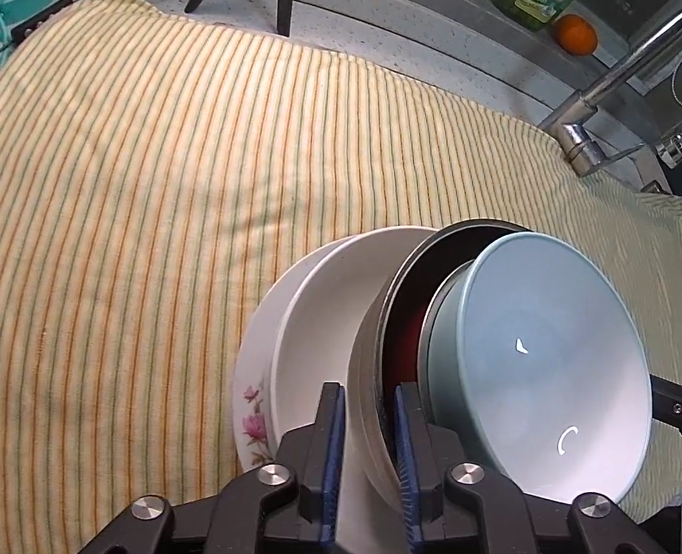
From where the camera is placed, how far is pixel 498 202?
33.5 centimetres

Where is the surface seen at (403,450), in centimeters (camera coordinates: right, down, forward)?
(1.4, 4.1, 9.0)

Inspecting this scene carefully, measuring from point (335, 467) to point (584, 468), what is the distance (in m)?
0.107

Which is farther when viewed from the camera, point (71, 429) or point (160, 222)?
point (160, 222)

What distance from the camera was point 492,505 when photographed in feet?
0.215

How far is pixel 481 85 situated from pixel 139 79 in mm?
421

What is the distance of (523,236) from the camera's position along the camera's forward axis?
0.141 m

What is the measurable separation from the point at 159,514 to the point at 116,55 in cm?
32.0

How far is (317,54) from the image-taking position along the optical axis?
1.099 feet

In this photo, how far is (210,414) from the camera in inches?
7.57

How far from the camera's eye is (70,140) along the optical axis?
215mm

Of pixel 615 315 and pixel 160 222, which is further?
pixel 160 222

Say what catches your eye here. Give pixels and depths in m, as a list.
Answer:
- striped cloth (109, 219): 0.211 m
- dark steel bowl (402, 313): 0.139 m
- light blue bowl (540, 374): 0.144 m
- flowered plate (252, 414): 0.175 m
- white bowl (325, 327): 0.188 m

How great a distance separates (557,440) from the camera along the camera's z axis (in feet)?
0.441

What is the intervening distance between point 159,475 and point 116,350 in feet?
0.214

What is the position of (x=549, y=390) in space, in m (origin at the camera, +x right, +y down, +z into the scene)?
(0.081, 0.044, 0.143)

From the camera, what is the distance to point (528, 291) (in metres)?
0.148

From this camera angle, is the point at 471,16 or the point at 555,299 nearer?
the point at 555,299
